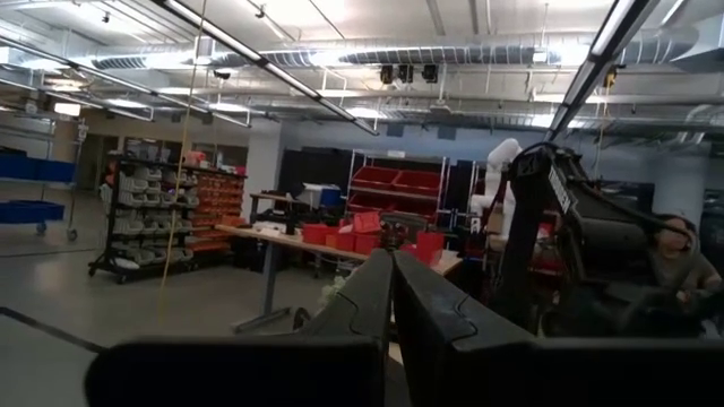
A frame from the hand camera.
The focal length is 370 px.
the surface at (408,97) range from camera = 15.1 ft.
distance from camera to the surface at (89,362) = 7.0 ft.
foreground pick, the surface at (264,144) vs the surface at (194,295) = The surface at (194,295).
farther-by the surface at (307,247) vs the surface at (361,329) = 7.6 ft.
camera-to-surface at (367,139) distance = 16.9 ft.
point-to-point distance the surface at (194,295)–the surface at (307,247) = 5.3 ft.
